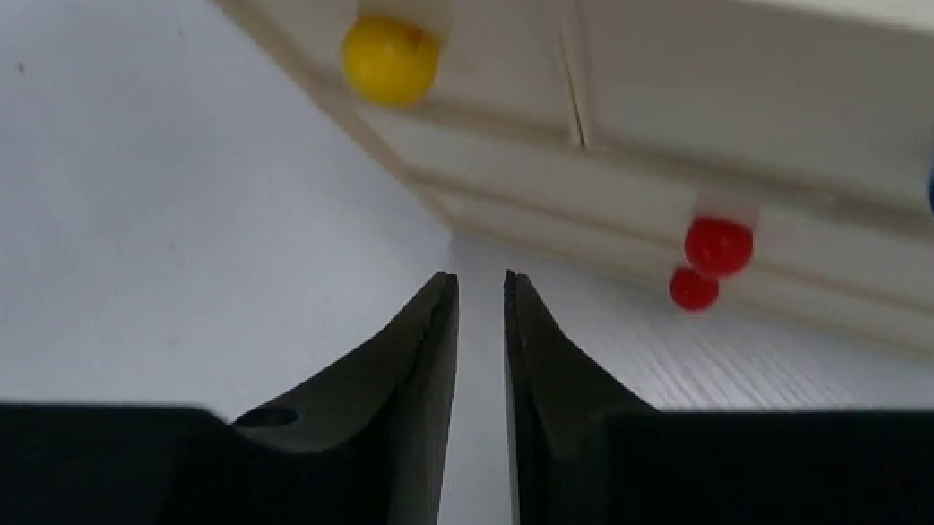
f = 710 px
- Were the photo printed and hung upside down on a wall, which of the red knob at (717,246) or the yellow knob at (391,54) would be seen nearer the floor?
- the yellow knob
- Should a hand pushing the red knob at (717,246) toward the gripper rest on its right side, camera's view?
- yes
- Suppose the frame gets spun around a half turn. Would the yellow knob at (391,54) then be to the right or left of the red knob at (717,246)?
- right
